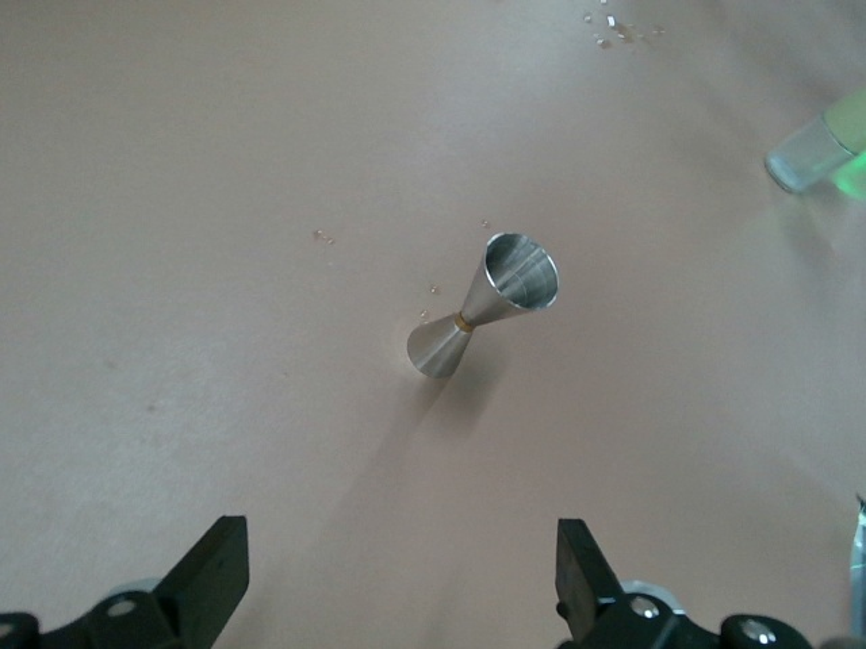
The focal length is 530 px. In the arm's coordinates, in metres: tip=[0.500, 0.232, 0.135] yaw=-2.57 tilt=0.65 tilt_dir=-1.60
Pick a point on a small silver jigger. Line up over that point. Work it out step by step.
Small silver jigger: pixel (516, 283)
Where the gripper would land: (314, 548)
Error right in the image ≈ 0.088 m
Error up in the image ≈ 0.140 m
Image right, in the arm's axes = (cos(yaw), sin(yaw)) = (cos(-2.57), sin(-2.57)) = (-0.841, -0.541)
Image up, in the arm's axes = (-sin(yaw), cos(yaw)) = (0.541, -0.841)
Move = error right × image right + error up × image up = 0.088 × (-0.841, -0.541) + 0.140 × (0.541, -0.841) = (0.002, -0.165) m
Target = tip + move = (0.500, 0.232) + (0.002, -0.165) = (0.502, 0.067) m
Distance to move = √(0.002² + (-0.165)²) = 0.165 m
Already lined up (within 0.02 m)? 0.165 ≥ 0.02, so no
